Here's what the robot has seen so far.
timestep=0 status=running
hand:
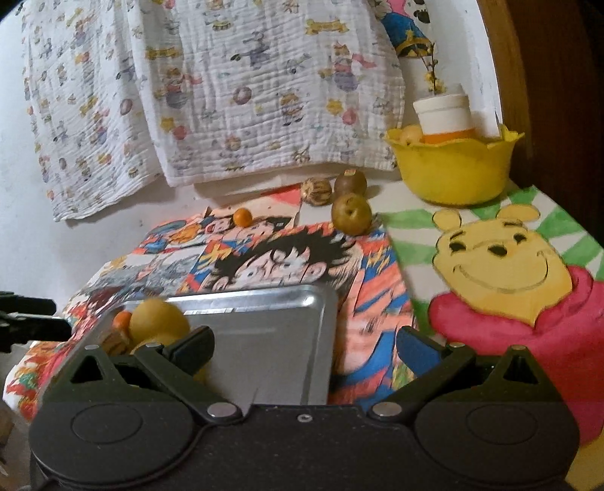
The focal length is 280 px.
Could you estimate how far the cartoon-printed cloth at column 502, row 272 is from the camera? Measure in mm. around 217 millimeters
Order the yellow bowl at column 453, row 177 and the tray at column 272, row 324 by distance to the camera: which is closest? the tray
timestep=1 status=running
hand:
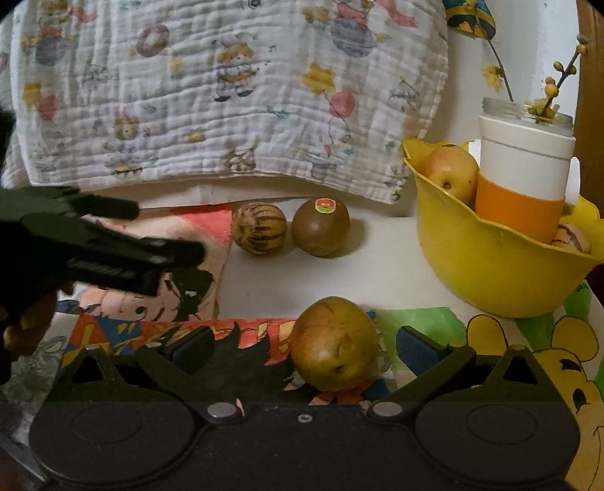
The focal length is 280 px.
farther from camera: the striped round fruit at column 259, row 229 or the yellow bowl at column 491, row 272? the striped round fruit
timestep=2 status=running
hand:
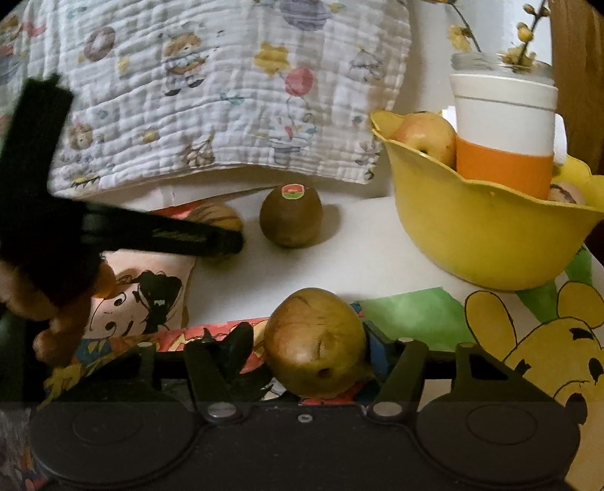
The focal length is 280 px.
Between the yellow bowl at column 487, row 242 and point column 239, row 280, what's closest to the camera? the yellow bowl at column 487, row 242
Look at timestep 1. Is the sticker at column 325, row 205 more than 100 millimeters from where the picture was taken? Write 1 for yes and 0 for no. 1
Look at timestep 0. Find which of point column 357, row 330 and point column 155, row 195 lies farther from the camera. point column 155, row 195
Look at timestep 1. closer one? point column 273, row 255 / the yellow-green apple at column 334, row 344 the yellow-green apple at column 334, row 344
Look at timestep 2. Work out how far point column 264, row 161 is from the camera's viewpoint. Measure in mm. around 237 millimeters
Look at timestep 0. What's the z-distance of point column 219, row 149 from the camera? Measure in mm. around 471 millimeters
